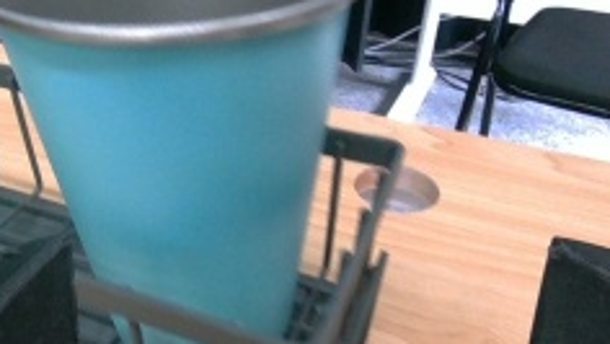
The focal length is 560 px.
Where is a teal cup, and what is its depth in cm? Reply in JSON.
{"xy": [169, 29], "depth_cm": 9.4}
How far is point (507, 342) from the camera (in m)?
0.243
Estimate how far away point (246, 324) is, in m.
0.158
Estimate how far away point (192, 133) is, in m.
0.109
